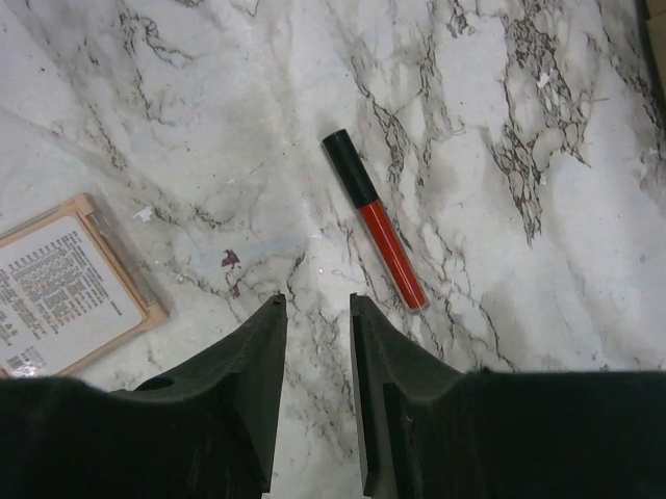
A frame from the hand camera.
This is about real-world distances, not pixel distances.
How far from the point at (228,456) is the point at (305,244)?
~148mm
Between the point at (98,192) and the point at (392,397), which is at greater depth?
the point at (98,192)
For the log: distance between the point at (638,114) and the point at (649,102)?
~10mm
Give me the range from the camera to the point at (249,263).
~210mm
